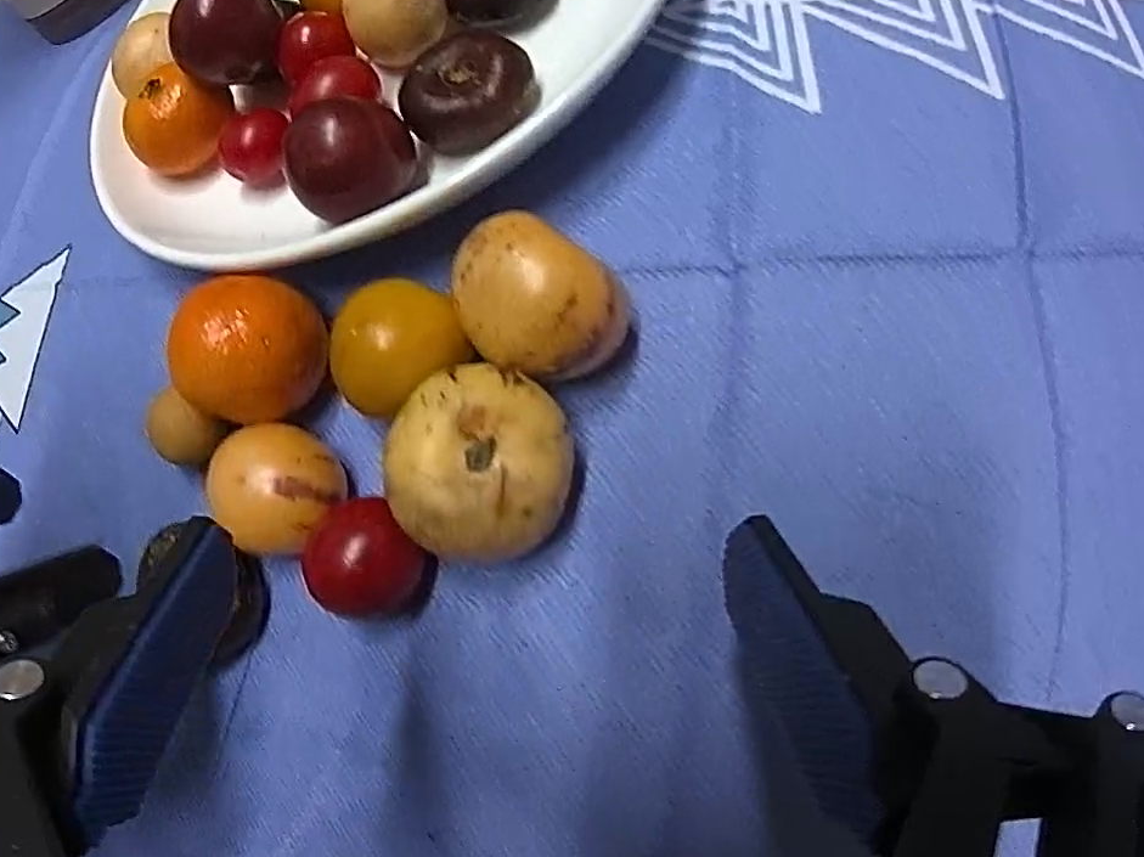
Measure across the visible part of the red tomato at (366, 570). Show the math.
Physical size ~ 3.1 cm
Opposite edges: (322, 517), (400, 611)
Apparent size = sqrt((400 - 322)**2 + (611 - 517)**2) = 122 px
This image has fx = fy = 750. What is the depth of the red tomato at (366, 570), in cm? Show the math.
Depth = focal length * physical size / apparent size = 750 * 3.1 / 122 = 19.1 cm
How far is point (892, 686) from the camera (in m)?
0.072
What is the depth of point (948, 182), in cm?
17.4
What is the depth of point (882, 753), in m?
0.064
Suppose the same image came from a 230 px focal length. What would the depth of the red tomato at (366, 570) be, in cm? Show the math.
Depth = focal length * physical size / apparent size = 230 * 3.1 / 122 = 5.8 cm
